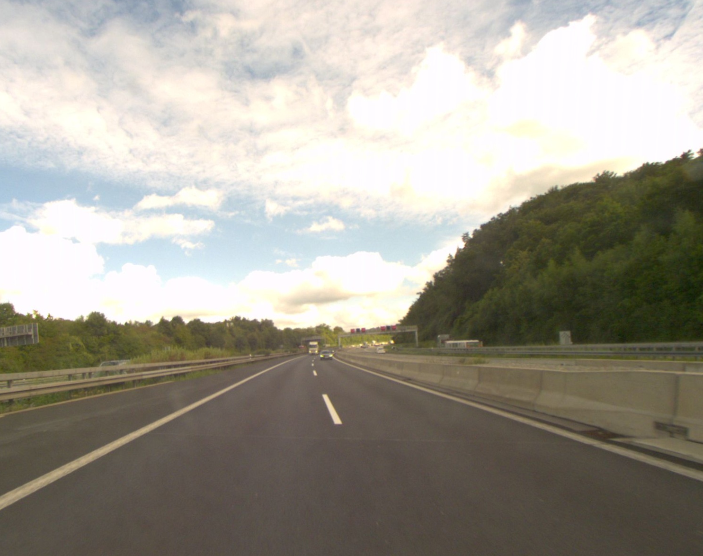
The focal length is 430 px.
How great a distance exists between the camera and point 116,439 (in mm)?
7343

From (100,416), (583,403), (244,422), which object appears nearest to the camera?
(583,403)

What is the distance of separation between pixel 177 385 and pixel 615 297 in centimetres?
5677

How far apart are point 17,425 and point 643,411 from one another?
12653mm

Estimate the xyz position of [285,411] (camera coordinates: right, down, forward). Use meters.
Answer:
(-1.78, 3.52, 10.79)

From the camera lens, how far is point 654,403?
708cm

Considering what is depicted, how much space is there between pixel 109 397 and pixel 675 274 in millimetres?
55995

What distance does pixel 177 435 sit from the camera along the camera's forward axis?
25.9 feet

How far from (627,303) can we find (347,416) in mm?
55912

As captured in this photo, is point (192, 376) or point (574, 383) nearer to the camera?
point (574, 383)

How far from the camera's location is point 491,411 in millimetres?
10724

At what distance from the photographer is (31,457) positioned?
594 centimetres

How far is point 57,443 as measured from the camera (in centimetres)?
702

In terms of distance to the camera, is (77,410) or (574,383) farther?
(77,410)

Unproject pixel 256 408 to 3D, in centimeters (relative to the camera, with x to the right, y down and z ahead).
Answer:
(-277, 372, 1162)

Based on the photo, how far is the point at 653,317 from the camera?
54.0 meters

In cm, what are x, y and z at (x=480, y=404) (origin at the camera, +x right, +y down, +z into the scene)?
(346, 358, 1226)

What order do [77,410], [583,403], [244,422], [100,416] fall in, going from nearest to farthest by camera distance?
[583,403] → [244,422] → [100,416] → [77,410]

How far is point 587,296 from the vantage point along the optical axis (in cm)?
6552

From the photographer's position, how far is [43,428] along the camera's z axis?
8.54m

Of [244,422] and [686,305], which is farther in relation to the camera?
[686,305]

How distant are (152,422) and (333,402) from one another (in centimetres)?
549

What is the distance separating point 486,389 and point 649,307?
51.3m
